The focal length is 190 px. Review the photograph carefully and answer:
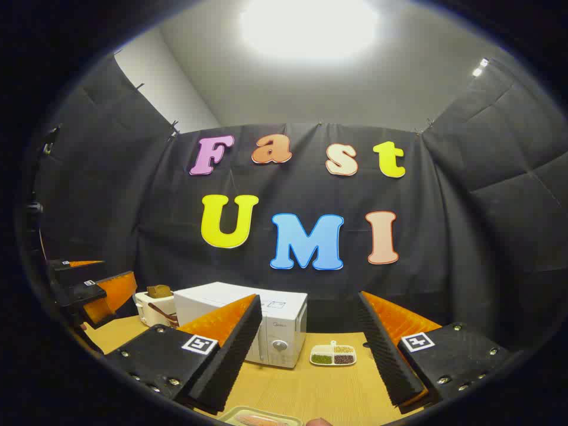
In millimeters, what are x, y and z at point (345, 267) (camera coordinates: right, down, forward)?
(293, 303, 852)

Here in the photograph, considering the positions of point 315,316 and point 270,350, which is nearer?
point 270,350

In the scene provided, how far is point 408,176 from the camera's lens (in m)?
0.91

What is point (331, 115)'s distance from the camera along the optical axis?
2.23m

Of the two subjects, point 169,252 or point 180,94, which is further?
point 180,94

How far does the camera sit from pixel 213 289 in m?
0.62

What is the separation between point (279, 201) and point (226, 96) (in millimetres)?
2128

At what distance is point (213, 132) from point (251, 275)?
1135 mm

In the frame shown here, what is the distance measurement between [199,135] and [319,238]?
1185mm

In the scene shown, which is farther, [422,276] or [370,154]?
[370,154]

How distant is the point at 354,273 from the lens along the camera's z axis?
2.736 feet

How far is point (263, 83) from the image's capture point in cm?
181.0

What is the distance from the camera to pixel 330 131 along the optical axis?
3.670ft

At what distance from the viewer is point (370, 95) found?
1.71 m

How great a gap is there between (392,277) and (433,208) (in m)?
0.47

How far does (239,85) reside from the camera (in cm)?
183.5

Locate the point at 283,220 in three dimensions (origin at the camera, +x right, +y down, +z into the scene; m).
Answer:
(-0.005, 0.043, 0.972)

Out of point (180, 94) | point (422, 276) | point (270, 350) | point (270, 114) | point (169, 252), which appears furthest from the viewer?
point (270, 114)

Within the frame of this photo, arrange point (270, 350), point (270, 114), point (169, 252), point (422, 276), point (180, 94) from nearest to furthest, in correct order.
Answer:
point (270, 350)
point (422, 276)
point (169, 252)
point (180, 94)
point (270, 114)

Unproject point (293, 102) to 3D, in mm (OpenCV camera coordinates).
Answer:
(81, -1654, 2116)

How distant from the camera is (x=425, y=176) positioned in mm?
832

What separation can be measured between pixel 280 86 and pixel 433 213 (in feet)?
7.38

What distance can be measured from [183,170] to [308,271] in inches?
41.27
